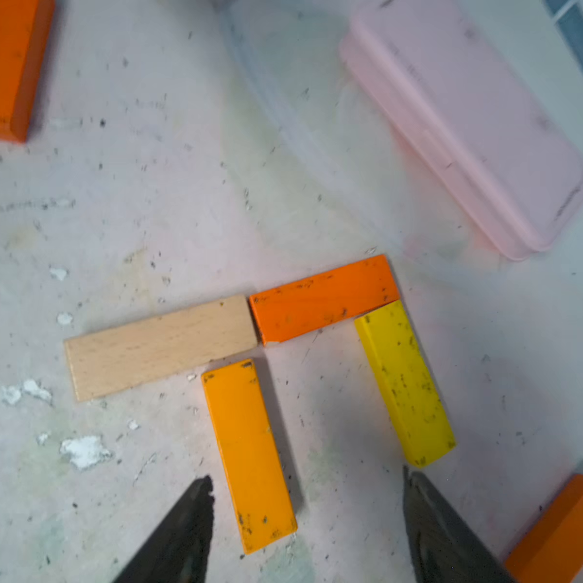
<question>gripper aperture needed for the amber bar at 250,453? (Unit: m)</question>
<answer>0.028</answer>
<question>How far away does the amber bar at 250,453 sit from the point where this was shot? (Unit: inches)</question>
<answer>6.7</answer>
